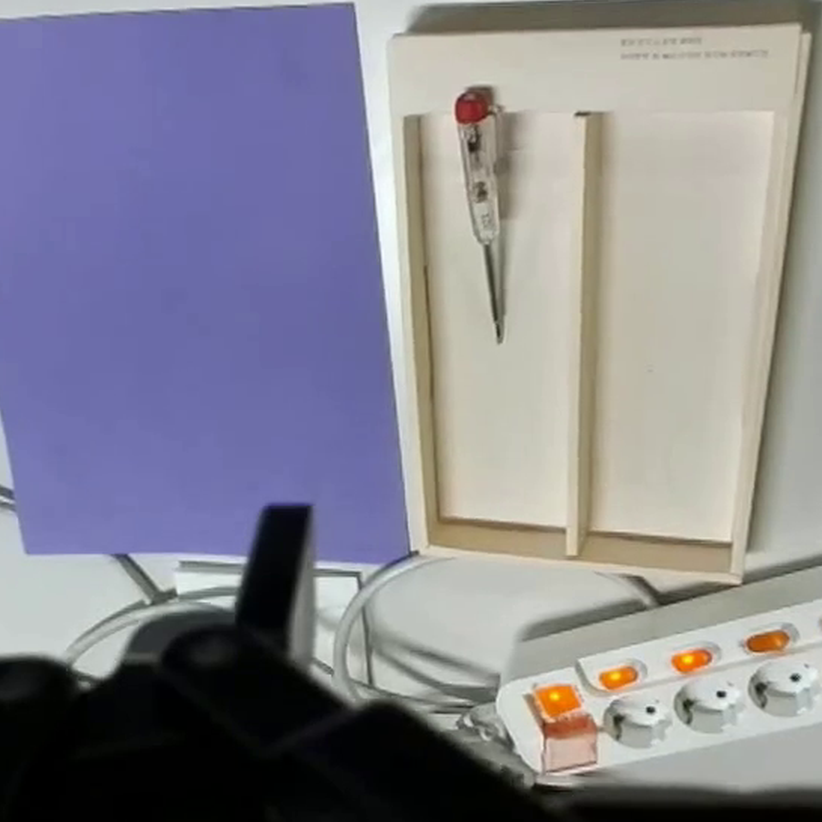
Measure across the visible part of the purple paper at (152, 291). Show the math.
Actual size ≈ 32.7 cm
Endpoints: (124, 14), (179, 552)
Size in the image = sqrt((179 - 124)^2 + (552 - 14)^2) = 541 px
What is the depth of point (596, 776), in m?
0.73
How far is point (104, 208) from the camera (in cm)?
61.2
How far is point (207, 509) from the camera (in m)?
0.70
